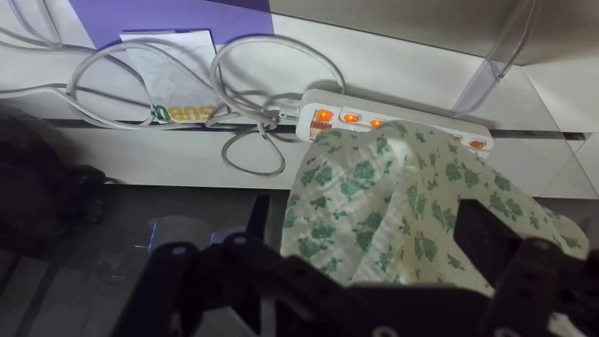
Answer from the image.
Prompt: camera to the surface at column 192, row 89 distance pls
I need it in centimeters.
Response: 51.9

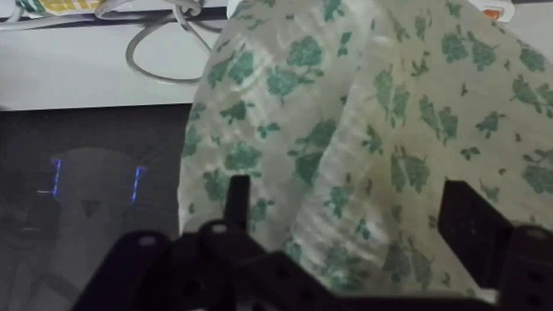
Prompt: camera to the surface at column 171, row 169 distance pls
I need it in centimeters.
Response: 70.5

